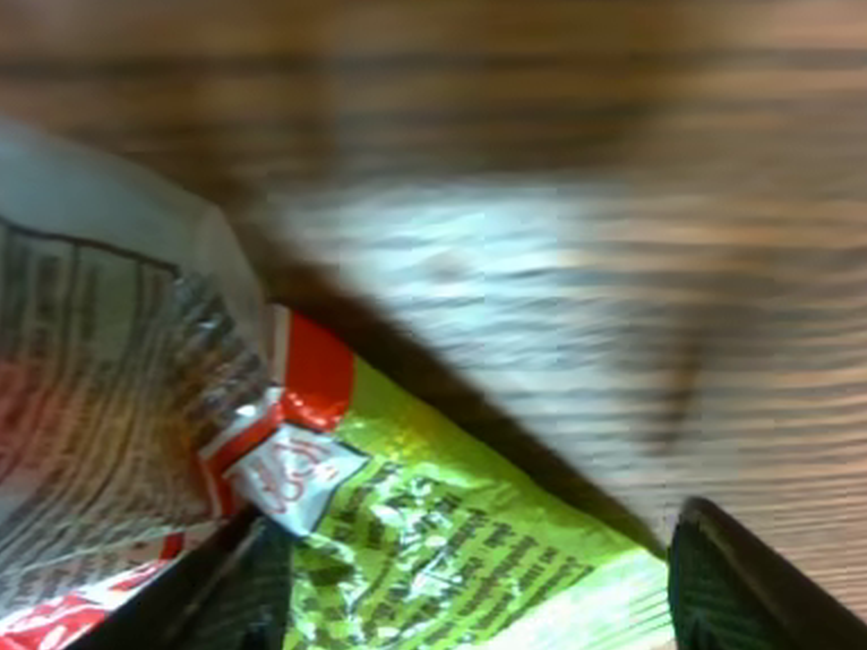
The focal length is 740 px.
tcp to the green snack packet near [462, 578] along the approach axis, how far approximately 0.5 centimeters
